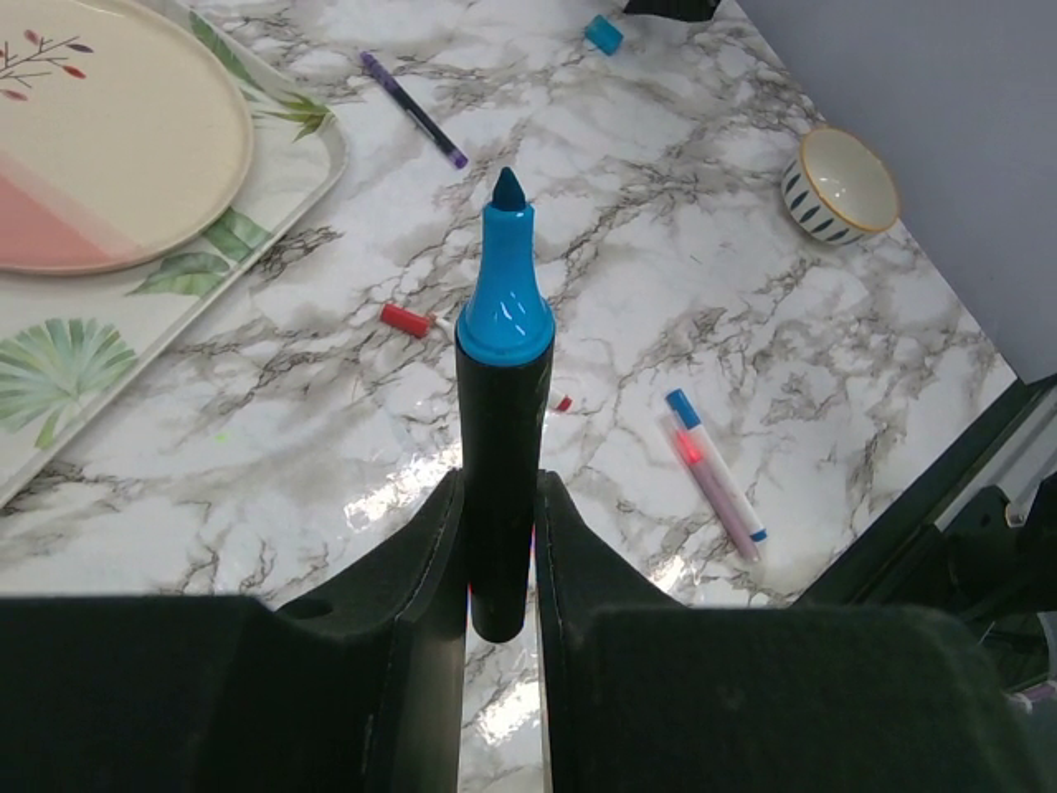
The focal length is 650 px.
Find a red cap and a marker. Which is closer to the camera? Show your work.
Red cap: pixel (398, 318), depth ≈ 41.4 cm
Marker: pixel (375, 70), depth ≈ 48.4 cm
Comparison: 41.4 < 48.4
Closer: red cap
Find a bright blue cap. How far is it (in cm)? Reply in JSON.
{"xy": [677, 400], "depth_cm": 47.3}
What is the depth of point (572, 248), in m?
0.498
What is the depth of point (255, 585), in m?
0.337
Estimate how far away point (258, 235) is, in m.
0.402
